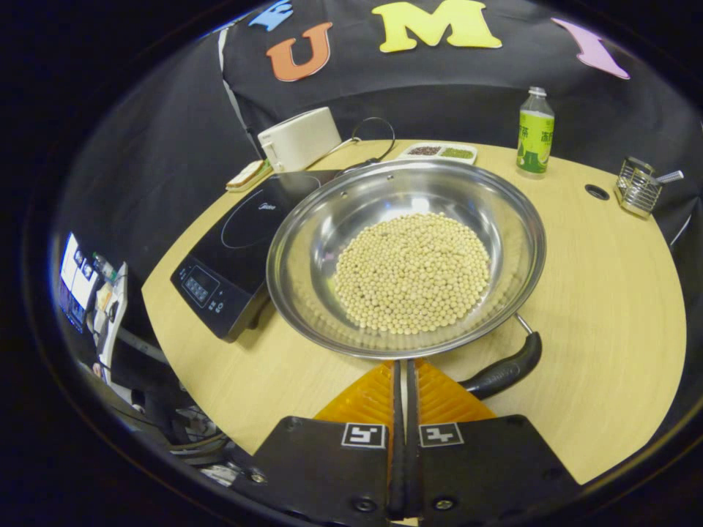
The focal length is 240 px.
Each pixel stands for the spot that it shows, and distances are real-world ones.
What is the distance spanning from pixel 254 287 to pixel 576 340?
1.186ft

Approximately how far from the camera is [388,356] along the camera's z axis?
13.8 cm

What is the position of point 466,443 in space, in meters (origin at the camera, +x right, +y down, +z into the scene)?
(0.033, 0.069, 0.049)

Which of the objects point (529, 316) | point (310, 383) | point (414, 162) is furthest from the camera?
point (414, 162)

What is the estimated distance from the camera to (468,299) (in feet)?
0.650

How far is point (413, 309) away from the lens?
0.213 meters

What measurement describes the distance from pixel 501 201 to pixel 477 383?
0.656ft

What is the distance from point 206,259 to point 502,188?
43.9cm

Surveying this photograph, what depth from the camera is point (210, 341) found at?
0.994 feet

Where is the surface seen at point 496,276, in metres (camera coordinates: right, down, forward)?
(0.138, 0.014, 0.195)

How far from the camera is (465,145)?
439 mm

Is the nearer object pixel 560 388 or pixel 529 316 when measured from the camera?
pixel 560 388

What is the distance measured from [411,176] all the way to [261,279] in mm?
234

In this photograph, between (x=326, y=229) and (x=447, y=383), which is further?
(x=326, y=229)

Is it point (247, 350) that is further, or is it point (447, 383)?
point (247, 350)

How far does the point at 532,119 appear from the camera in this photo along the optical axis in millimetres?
230

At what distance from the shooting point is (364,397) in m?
0.099

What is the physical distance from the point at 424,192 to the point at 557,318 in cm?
23.0

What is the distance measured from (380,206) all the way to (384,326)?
6.81 inches

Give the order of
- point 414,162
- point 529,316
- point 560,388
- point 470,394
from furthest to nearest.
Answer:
point 414,162 > point 529,316 > point 560,388 > point 470,394

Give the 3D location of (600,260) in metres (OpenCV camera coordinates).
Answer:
(0.312, -0.009, 0.173)

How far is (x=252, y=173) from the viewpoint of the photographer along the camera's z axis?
64.5cm

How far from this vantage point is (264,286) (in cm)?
27.1
